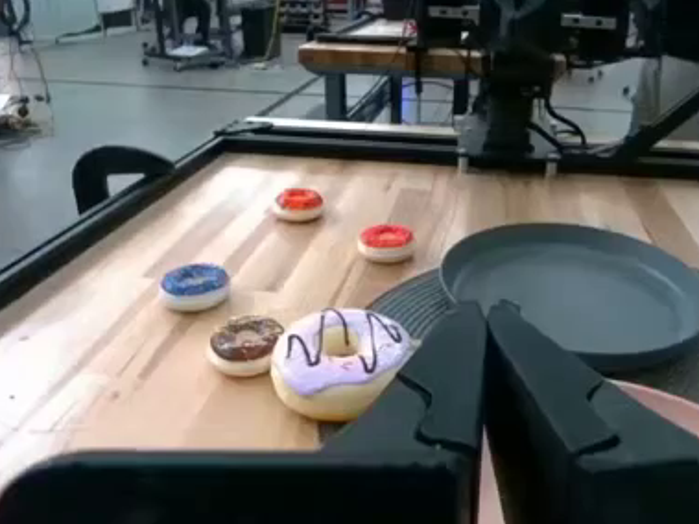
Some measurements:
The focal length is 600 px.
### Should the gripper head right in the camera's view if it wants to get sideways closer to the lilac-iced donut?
No.

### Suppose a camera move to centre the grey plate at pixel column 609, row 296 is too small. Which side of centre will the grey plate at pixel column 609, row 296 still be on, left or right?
Right.

